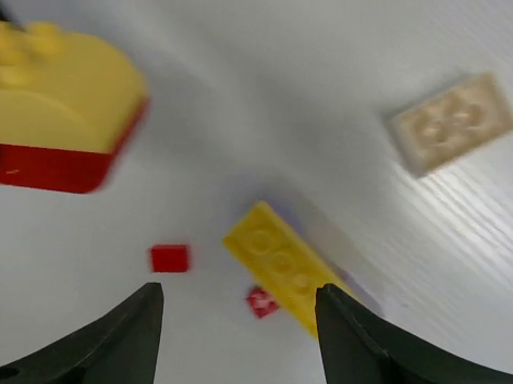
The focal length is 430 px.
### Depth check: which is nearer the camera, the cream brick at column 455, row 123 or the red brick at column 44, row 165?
the red brick

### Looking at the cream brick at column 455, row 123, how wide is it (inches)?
about 1.3 in

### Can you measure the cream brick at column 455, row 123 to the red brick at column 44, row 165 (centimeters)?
about 19.0 cm

